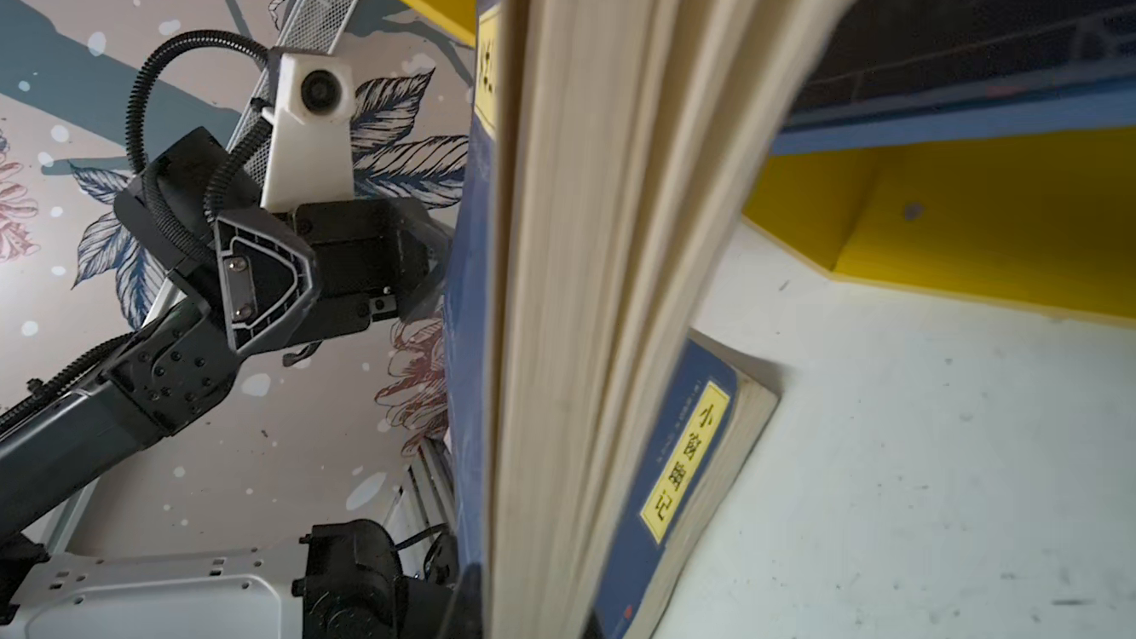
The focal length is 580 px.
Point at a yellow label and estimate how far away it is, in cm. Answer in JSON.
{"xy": [668, 492], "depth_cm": 34.6}
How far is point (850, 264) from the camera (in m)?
0.306
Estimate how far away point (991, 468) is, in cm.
22.6
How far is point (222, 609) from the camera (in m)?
0.420
